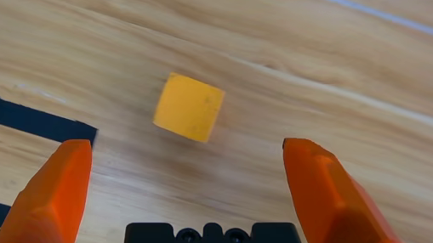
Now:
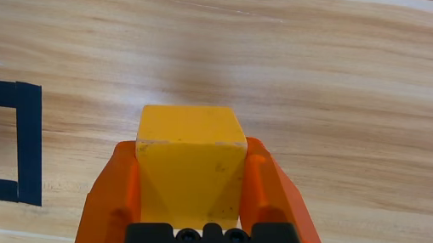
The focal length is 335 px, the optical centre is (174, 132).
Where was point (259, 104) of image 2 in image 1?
hidden
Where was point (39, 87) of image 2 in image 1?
[96, 130]
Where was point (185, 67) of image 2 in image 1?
[233, 137]
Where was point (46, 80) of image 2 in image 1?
[104, 124]
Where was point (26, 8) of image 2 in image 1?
[105, 59]
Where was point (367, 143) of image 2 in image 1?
hidden
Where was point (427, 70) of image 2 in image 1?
out of view
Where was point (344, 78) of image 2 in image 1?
[367, 171]
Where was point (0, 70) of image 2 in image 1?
[64, 108]
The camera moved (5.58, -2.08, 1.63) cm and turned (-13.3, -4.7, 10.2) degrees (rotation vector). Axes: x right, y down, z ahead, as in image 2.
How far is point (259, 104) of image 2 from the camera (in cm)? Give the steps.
In image 1: hidden, so can't triangulate
Depth ~ 24.6 cm
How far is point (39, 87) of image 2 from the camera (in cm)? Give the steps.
In image 1: (96, 130)
Lens distortion: small
With the camera's turn undone = (96, 130) rotated by (13.3, 4.7, -10.2) degrees = (117, 63)
Disparity in x = 117 - 39 = 78 px
Pixels from centre = 117 - 174 = -57 px
Depth = (focal length * move right - pixels from centre * move ahead) / disparity = (335 * 5.58 - (-57) * 1.63) / 78 = (1869.3 - (-92.91)) / 78 = 1962.21 / 78 = 25.2 cm
